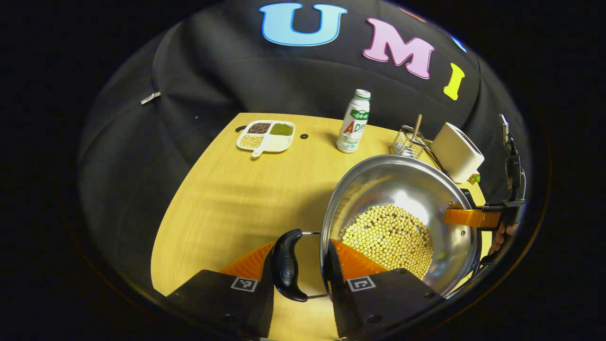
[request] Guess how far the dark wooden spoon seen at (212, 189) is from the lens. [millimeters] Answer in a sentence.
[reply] I can't spot any dark wooden spoon.
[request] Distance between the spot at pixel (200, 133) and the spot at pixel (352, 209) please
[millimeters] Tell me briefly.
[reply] Straight line: 754 millimetres.
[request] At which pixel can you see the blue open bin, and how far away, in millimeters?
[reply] The camera can't see the blue open bin from here.
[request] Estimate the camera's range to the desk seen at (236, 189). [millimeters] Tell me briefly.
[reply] Roughly 303 millimetres.
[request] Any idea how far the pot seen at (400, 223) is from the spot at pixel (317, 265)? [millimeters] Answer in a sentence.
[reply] My estimate is 161 millimetres.
